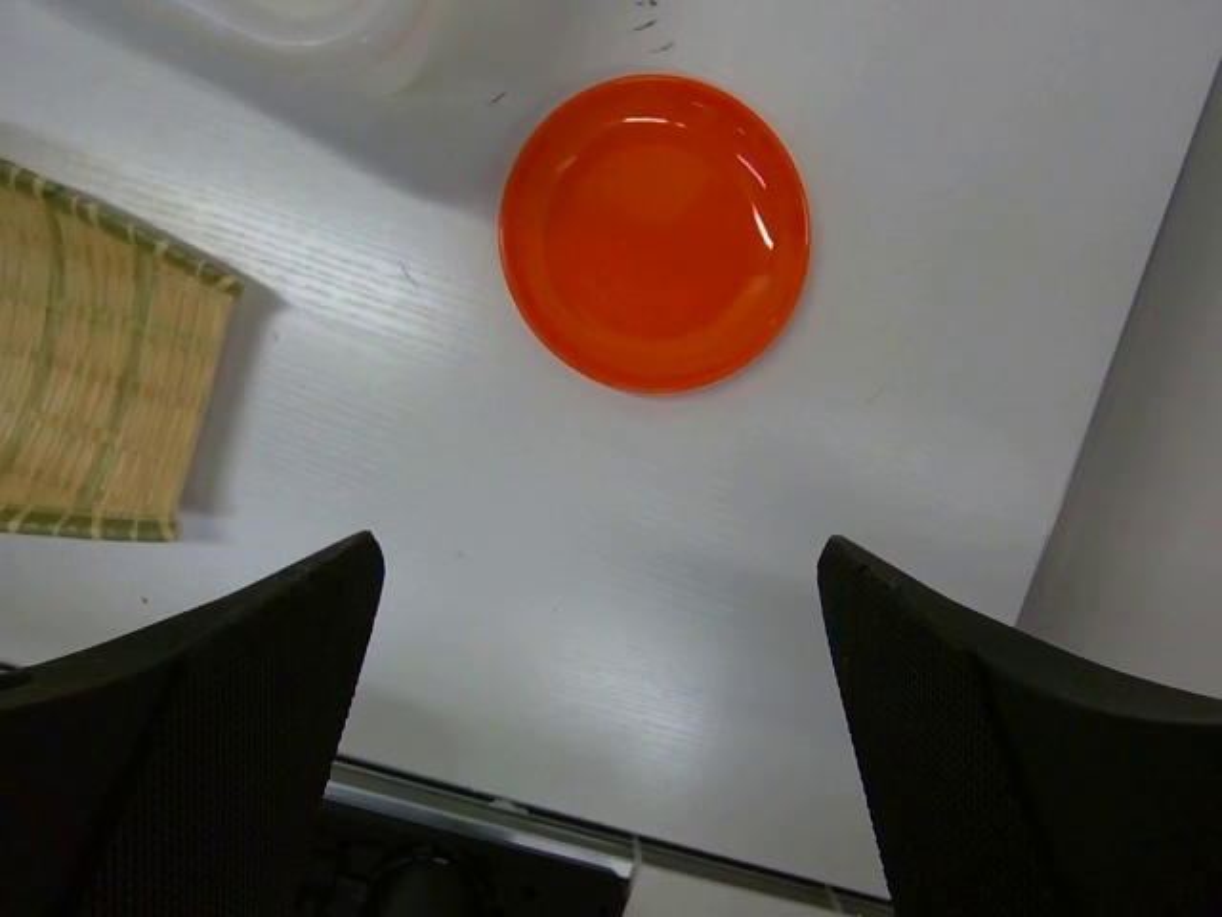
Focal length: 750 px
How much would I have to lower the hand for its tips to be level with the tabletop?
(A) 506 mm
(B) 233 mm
B
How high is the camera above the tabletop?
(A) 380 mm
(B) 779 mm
A
